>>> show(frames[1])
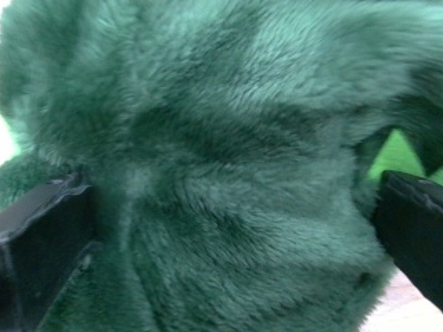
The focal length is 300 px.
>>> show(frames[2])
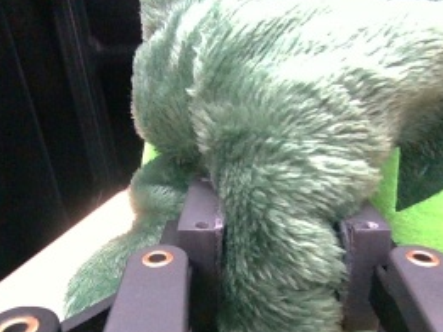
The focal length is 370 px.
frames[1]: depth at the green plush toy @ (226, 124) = 82 mm
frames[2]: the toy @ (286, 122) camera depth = 75 mm
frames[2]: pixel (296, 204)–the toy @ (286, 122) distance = 17 mm
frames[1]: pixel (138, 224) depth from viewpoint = 88 mm
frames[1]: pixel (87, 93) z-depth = 81 mm
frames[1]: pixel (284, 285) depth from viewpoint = 86 mm
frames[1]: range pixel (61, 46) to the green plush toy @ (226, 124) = 53 mm
